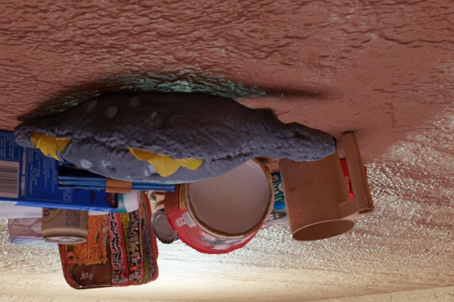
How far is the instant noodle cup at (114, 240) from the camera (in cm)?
109.1
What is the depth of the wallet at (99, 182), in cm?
80.8
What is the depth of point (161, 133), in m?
0.660
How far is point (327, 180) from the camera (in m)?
0.833
